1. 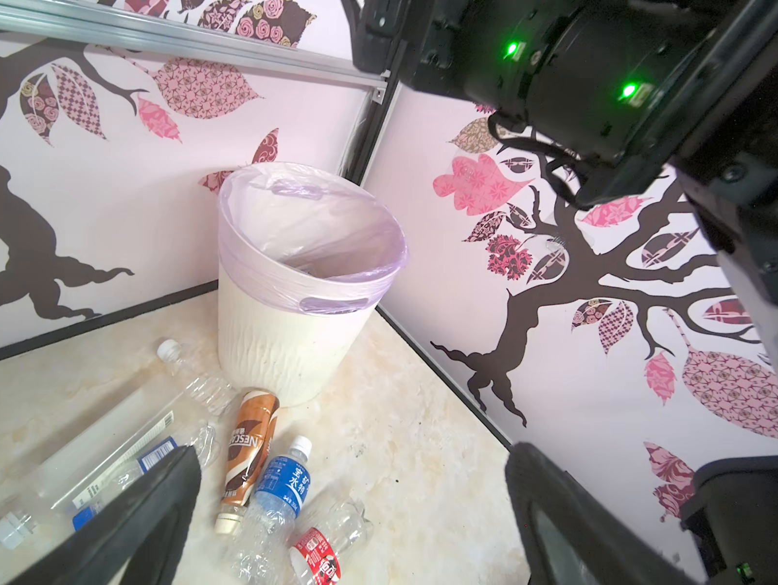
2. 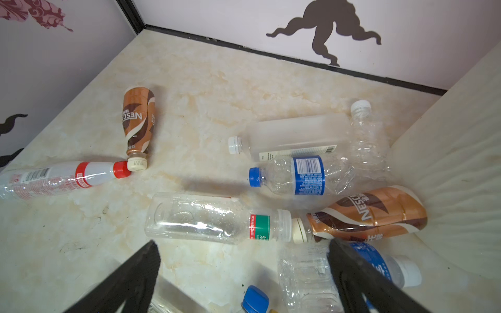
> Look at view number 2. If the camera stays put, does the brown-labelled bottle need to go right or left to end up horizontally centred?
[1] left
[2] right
[1]
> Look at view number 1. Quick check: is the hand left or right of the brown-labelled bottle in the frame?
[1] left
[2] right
[2]
